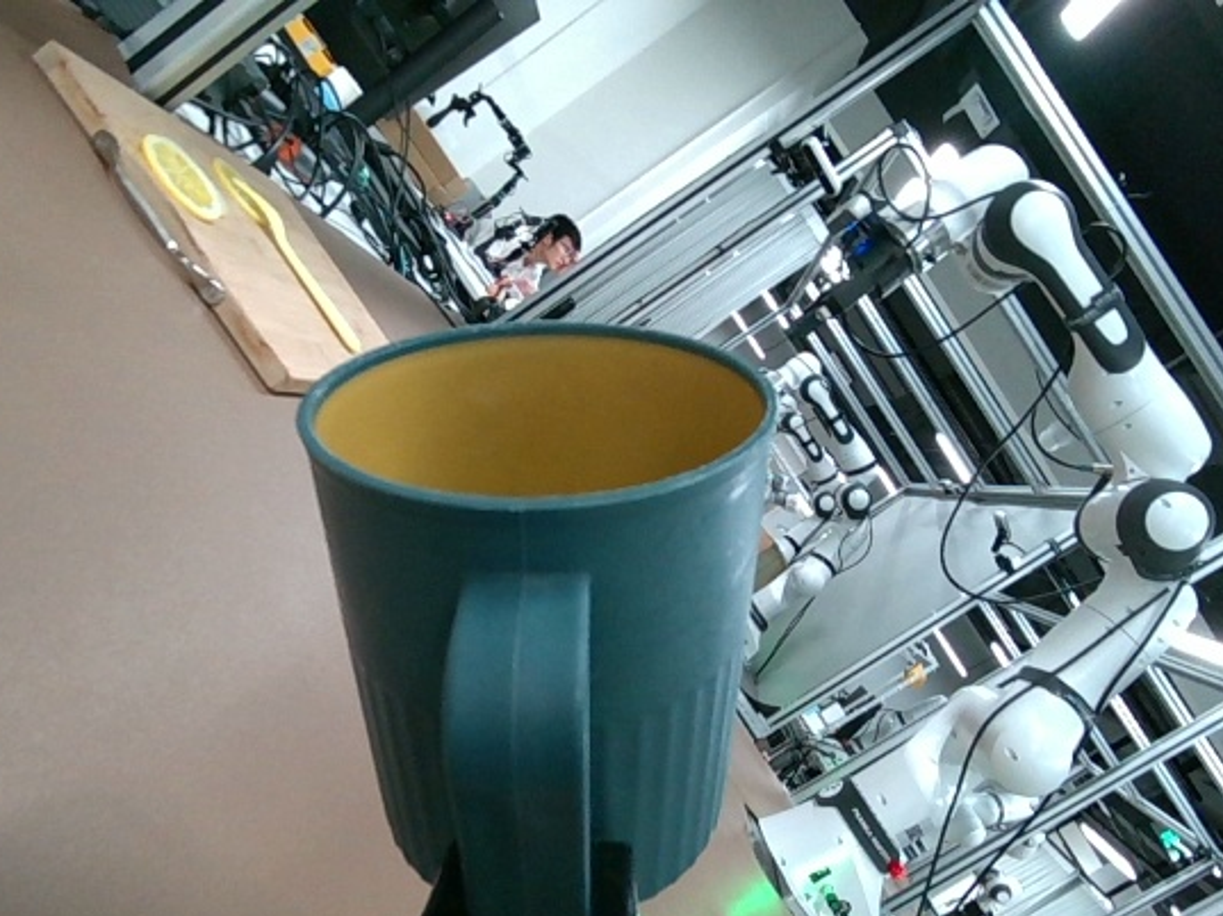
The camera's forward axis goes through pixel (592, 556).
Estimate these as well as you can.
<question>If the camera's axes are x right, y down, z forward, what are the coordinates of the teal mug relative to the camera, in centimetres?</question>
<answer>[-0.8, 0.0, 12.0]</answer>
